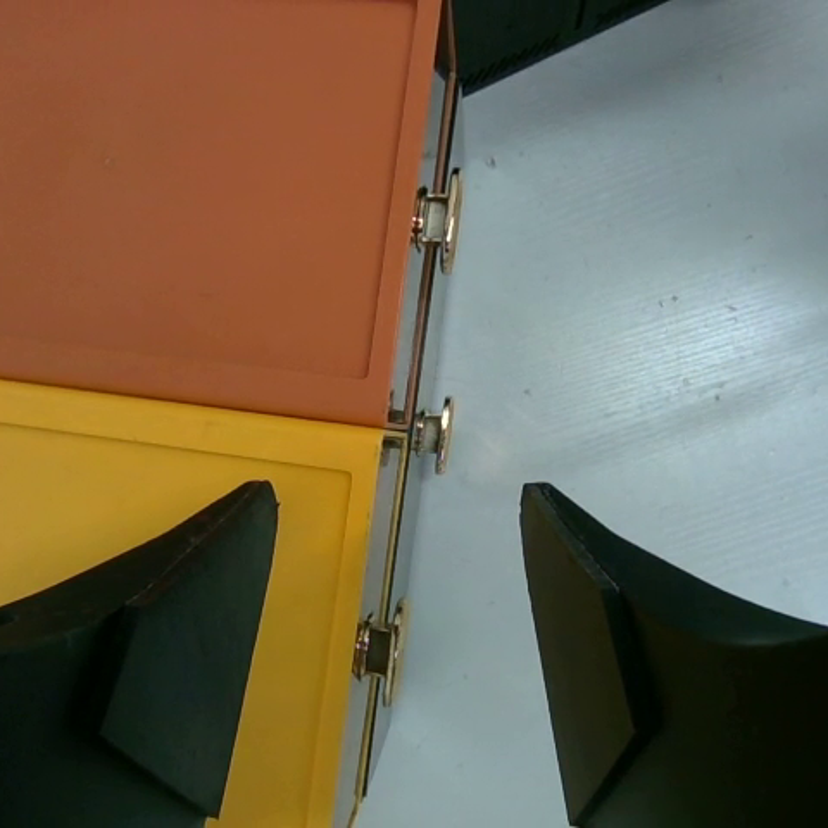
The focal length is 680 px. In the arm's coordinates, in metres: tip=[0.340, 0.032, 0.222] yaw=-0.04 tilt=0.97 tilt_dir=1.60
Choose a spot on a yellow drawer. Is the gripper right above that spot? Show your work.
Yellow drawer: at (6, 487)
Going straight down, the gripper lands at: (453, 486)
Gap right in the picture ≈ -0.150 m
Gap up in the picture ≈ 0.002 m
Picture right, in the arm's axes = (cos(yaw), sin(yaw)) = (cos(-0.04), sin(-0.04)) = (0.999, -0.040)
Picture up, in the arm's axes = (-sin(yaw), cos(yaw)) = (0.040, 0.999)
Move = gap right × picture right + gap up × picture up = -0.150 × (0.999, -0.040) + 0.002 × (0.040, 0.999) = (-0.150, 0.008) m
New position = tip + move = (0.340, 0.032) + (-0.150, 0.008) = (0.190, 0.040) m
Length of the move = √((-0.150)² + 0.008²) = 0.150 m
Lined up (within 0.02 m)? 0.150 ≥ 0.02, so no
